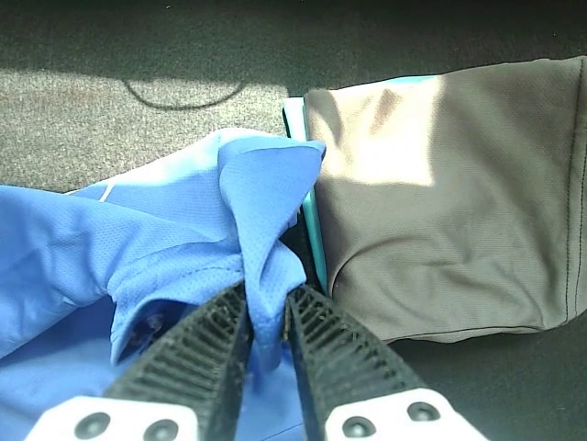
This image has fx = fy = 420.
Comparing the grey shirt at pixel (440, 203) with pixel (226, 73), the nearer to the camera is the grey shirt at pixel (440, 203).
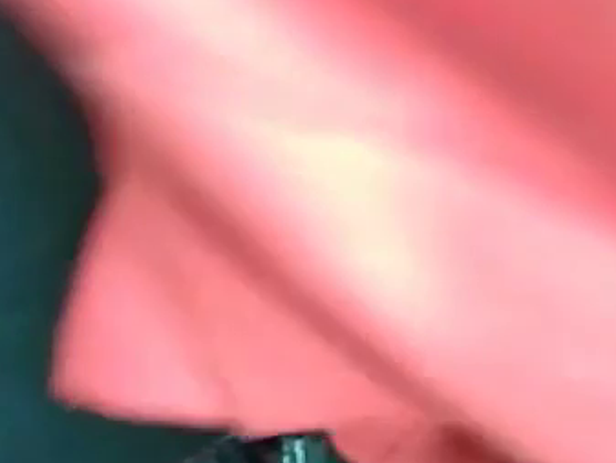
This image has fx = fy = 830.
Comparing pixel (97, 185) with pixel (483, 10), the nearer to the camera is pixel (483, 10).
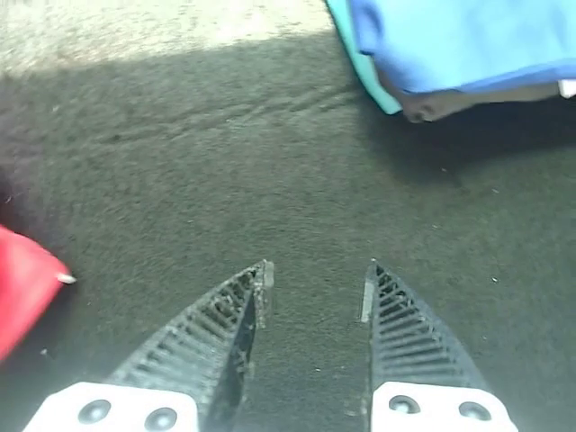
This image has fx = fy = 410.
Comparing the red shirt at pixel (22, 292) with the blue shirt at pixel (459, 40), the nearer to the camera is the blue shirt.
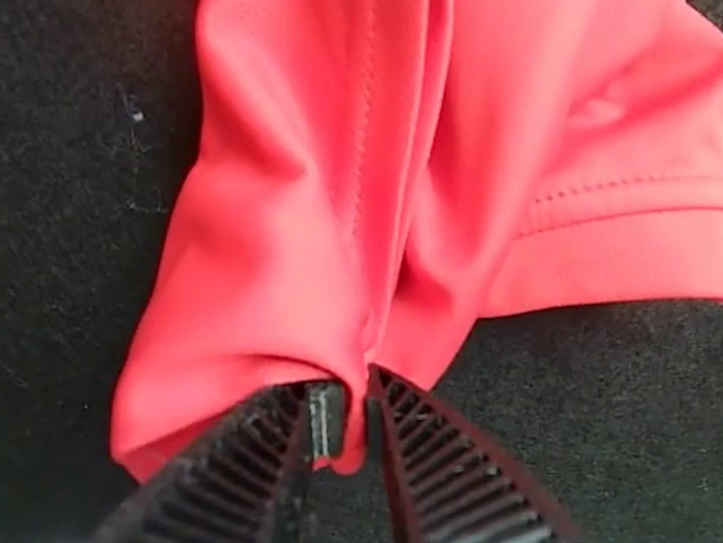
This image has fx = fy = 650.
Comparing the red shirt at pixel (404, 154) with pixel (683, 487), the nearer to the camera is the red shirt at pixel (404, 154).
